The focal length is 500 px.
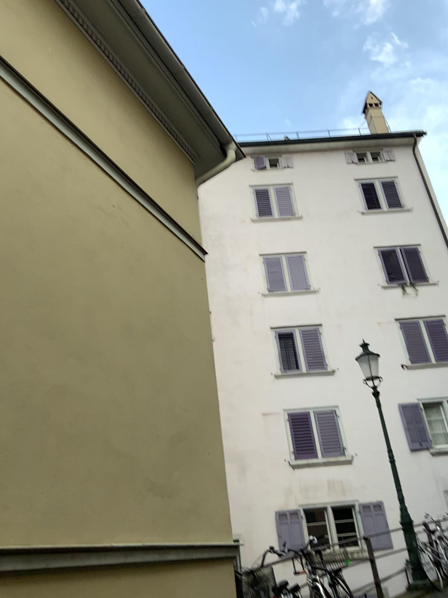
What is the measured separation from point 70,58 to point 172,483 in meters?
3.54

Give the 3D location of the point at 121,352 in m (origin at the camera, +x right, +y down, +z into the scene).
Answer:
(-0.75, 0.40, 3.59)

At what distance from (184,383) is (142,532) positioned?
137 centimetres

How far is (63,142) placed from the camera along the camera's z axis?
12.2 ft

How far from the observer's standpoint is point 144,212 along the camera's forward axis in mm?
4586

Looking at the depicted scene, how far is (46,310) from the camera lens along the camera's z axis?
3.03 metres

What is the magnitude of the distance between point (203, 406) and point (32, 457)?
82.9 inches

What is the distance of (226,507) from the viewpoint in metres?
4.41

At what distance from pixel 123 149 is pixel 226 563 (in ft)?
12.1

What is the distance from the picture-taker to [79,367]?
3.14 meters

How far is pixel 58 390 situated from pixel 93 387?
0.32m

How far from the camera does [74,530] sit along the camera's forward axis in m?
2.71

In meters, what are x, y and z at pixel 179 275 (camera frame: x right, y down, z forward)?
(-0.45, -0.21, 4.93)

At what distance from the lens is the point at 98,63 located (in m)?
4.65

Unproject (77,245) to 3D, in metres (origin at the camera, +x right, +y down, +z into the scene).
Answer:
(-1.04, -0.37, 3.50)

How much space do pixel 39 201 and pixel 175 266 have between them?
5.92 ft

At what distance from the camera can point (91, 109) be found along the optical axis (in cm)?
424

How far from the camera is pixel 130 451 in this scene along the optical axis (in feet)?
11.0
